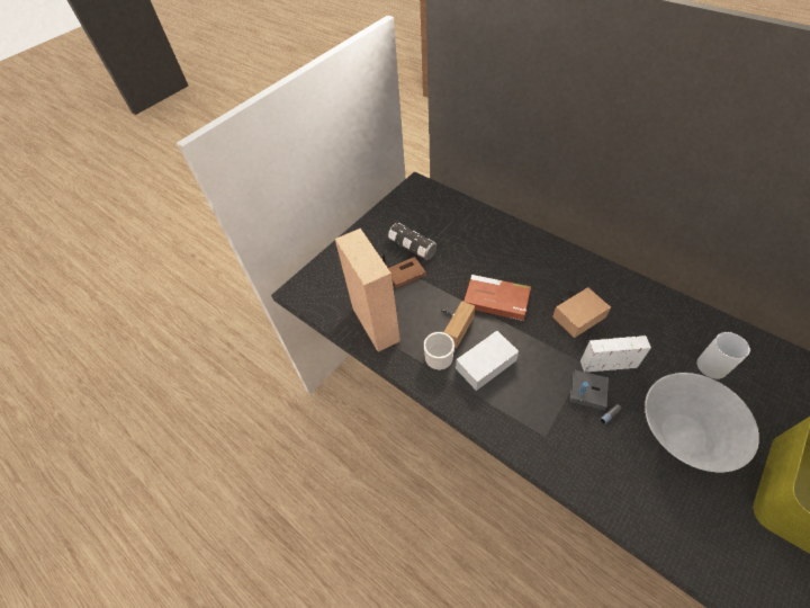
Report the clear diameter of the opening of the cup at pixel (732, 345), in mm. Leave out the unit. 61
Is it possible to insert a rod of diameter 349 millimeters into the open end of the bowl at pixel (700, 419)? no
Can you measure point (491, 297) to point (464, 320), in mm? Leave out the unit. 110
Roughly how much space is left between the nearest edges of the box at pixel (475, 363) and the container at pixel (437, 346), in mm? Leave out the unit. 15
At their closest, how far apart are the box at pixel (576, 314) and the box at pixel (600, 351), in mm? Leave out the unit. 61
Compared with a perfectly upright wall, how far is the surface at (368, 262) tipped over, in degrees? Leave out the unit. 90
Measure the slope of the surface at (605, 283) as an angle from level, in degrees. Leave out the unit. 0
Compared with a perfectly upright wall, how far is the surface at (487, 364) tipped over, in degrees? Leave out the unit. 89
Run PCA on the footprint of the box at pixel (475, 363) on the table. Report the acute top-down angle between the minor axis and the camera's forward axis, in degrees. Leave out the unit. 36
